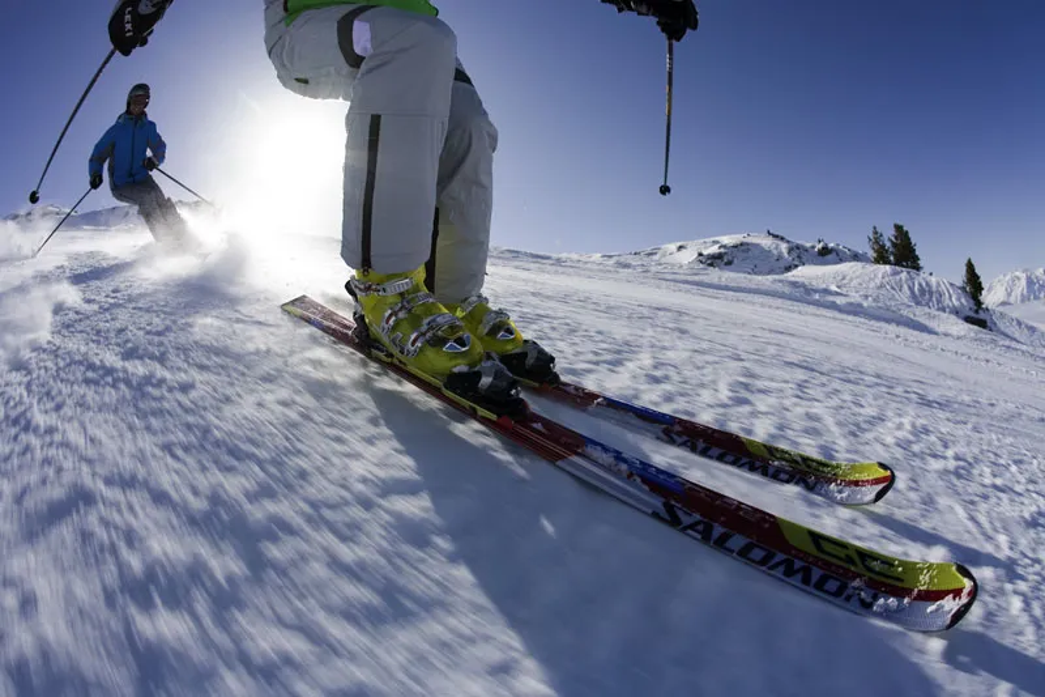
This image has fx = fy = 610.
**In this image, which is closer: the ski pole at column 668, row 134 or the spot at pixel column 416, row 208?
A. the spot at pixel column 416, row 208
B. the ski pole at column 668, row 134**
A

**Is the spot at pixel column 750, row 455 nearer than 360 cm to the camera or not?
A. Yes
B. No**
A

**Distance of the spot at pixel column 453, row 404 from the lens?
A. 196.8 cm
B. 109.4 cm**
A

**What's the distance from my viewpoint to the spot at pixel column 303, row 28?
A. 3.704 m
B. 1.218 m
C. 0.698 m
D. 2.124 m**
D

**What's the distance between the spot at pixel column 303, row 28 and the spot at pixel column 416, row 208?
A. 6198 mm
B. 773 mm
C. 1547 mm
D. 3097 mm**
B

